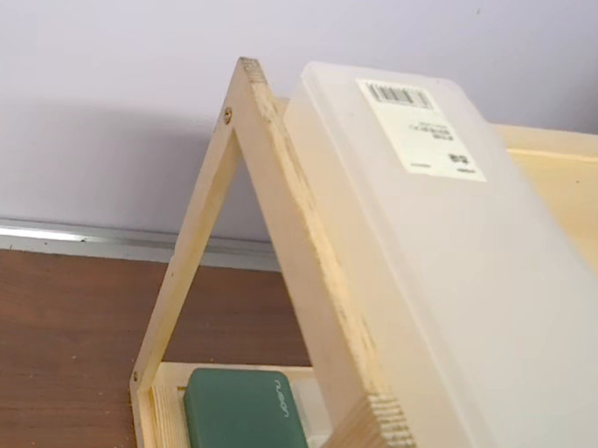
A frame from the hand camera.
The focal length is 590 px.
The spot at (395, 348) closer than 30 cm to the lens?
yes

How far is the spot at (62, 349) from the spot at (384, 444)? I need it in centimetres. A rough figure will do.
about 31 cm

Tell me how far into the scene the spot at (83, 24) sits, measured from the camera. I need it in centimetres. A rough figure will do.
about 40 cm

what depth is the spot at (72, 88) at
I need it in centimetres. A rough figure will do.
about 43 cm

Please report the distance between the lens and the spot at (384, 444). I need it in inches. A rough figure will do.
about 6 in

